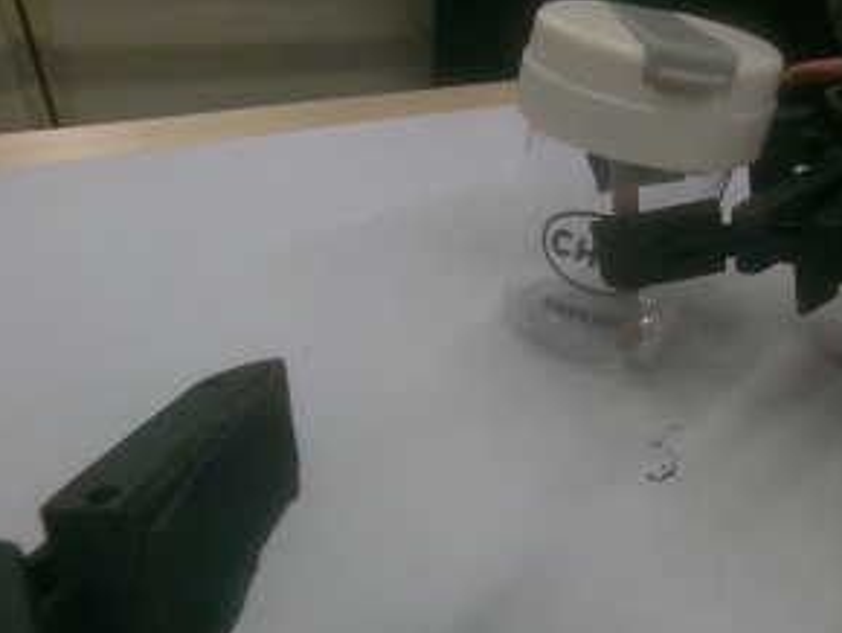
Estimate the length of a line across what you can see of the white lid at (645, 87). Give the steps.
True size ~ 7.5 cm
Endpoints: (524, 66), (773, 110)
Apparent size = sqrt((773 - 524)**2 + (110 - 66)**2) = 253 px
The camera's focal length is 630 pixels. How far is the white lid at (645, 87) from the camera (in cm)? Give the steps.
Distance = focal length * true size / apparent size = 630 * 7.5 / 253 = 18.7 cm
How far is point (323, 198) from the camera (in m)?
0.320
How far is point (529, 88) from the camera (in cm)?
19.2
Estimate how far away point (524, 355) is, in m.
0.244
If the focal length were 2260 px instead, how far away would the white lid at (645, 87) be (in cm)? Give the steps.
Distance = focal length * true size / apparent size = 2260 * 7.5 / 253 = 67.0 cm
